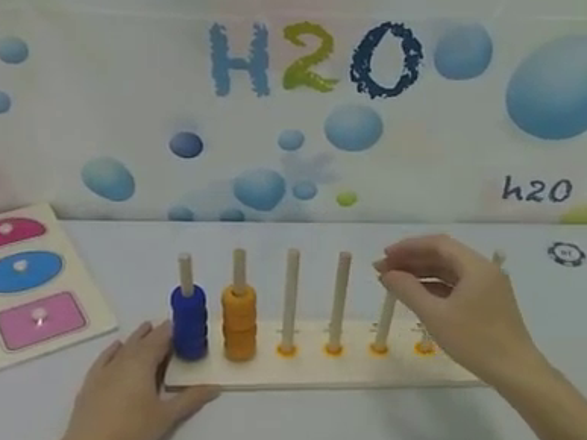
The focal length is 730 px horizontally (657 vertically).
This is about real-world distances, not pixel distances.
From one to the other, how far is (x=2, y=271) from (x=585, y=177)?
2.014 ft

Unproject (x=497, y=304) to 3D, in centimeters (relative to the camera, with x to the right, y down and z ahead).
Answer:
(13.4, 6.1, 47.0)

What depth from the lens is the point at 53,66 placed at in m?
0.679

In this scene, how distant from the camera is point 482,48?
0.672 metres

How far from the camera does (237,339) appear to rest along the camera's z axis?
0.622m

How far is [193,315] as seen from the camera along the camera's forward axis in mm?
594

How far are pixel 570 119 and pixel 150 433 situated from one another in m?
0.521

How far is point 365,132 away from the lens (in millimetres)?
739

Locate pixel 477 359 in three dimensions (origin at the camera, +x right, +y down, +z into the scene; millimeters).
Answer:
(117, 98, 459)

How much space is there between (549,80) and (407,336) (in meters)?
0.309

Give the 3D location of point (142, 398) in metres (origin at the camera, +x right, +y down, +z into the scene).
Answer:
(-0.113, 0.148, 0.556)

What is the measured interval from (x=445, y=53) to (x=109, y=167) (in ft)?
1.192

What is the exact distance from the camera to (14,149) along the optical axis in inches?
29.11

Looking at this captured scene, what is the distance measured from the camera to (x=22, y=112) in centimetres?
71.2

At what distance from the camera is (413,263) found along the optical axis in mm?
528

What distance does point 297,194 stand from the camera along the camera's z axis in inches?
31.23
